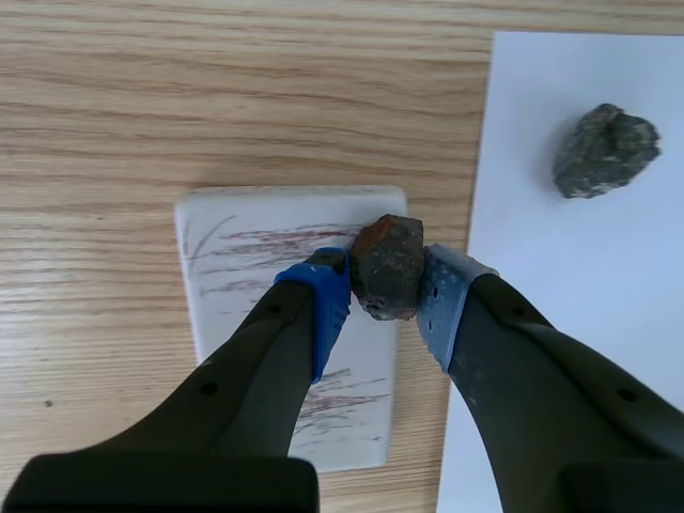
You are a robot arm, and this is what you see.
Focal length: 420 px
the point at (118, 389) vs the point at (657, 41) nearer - the point at (657, 41)
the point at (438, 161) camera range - 4.8 inches
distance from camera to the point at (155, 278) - 5.0 inches
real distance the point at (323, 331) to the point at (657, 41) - 4.8 inches
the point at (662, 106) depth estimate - 4.8 inches
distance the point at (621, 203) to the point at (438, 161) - 2.5 inches
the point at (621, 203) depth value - 5.2 inches
